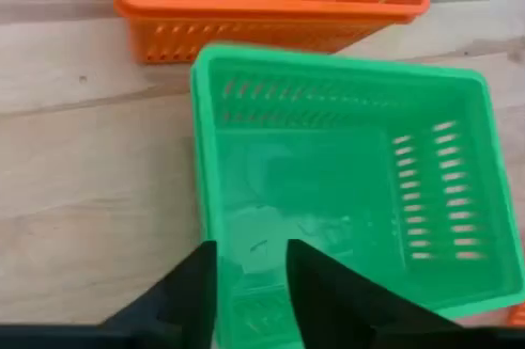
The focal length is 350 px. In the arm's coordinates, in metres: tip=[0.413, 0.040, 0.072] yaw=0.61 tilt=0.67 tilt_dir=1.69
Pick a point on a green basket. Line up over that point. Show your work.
Green basket: at (343, 183)
Going straight down, the gripper lands at: (192, 260)
Offset right in the image ≈ 0.085 m
Offset up in the image ≈ 0.045 m
Image right, in the arm's axes = (cos(yaw), sin(yaw)) = (cos(0.61), sin(0.61)) = (0.820, 0.573)
Image up, in the arm's axes = (-sin(yaw), cos(yaw)) = (-0.573, 0.820)
Move = offset right × image right + offset up × image up = 0.085 × (0.820, 0.573) + 0.045 × (-0.573, 0.820) = (0.044, 0.086) m
New position = tip + move = (0.413, 0.040) + (0.044, 0.086) = (0.457, 0.126) m
Length of the move = √(0.044² + 0.086²) = 0.097 m
Lined up before moving (within 0.02 m)? 0.097 ≥ 0.02, so no
